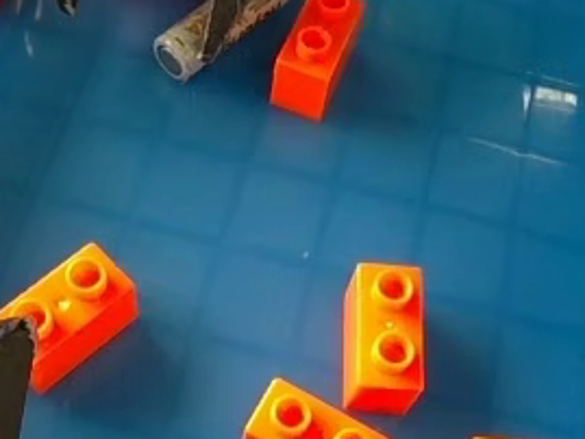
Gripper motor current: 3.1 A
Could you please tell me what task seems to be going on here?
Picking up or sorting small objects

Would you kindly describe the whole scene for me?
Several bright orange toy bricks with round studs are scattered on a shiny blue surface marked with a faint grid. A worn, greyish cylindrical object lies near the top, beside one of the bricks. Dark, pointed shapes that look like gripper tips show at the top and lower left edges.

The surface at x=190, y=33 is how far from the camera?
~9.3 inches.

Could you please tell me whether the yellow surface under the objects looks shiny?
It looks shiny, but it's blue, not yellow.

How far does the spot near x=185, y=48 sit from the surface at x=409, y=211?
~2.9 inches.

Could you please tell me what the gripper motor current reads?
3.1 A

